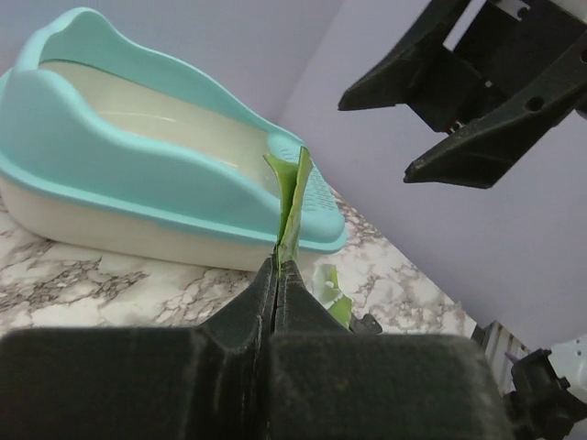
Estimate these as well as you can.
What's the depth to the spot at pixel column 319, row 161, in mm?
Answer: 960 millimetres
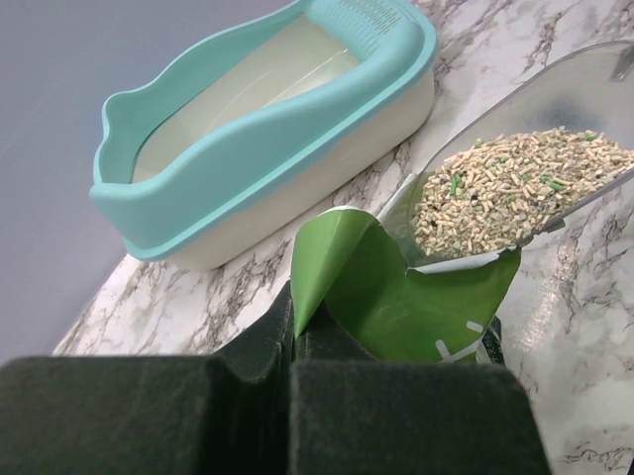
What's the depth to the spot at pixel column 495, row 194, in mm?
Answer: 172 millimetres
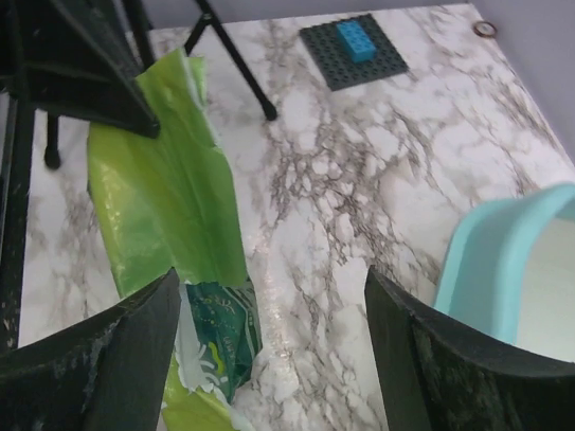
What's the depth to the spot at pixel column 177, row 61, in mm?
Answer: 201 millimetres
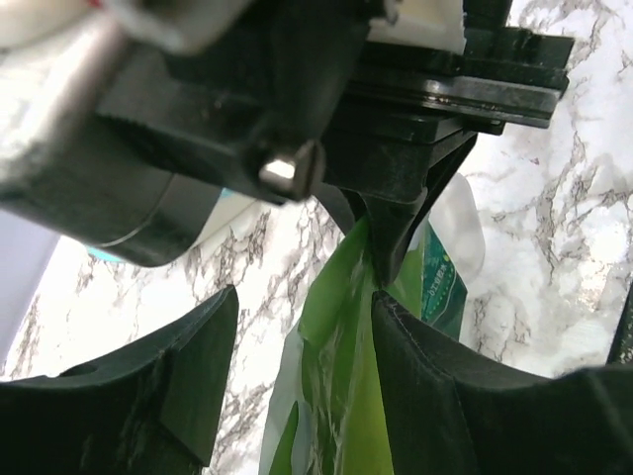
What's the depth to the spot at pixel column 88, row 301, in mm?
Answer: 552 millimetres
